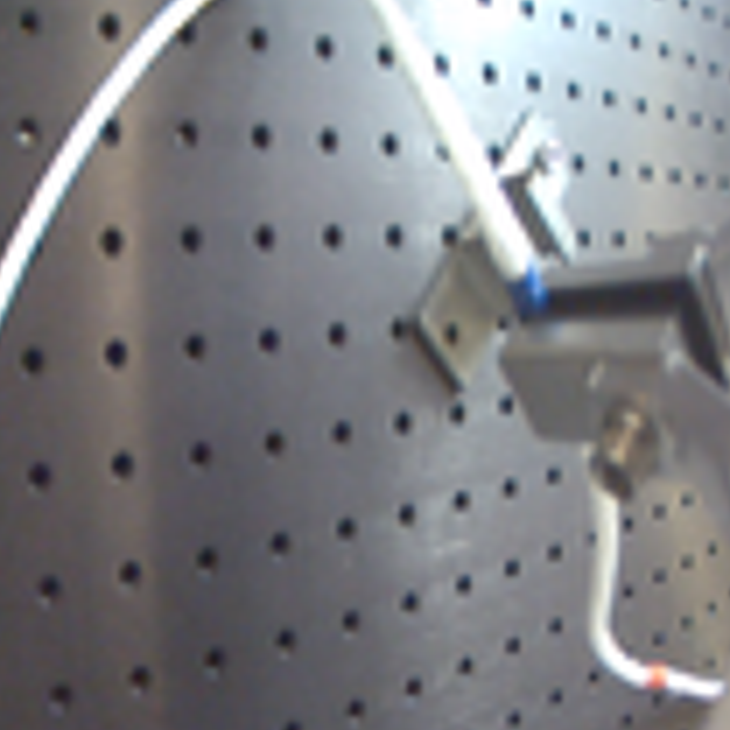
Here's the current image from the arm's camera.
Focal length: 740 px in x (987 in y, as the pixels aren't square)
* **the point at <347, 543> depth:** 24.4cm.
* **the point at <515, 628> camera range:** 28.5cm.
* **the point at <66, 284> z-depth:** 19.6cm.
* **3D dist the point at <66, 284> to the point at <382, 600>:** 13.1cm.
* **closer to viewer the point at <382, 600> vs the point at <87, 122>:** The point at <87, 122>.
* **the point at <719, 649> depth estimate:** 36.7cm.
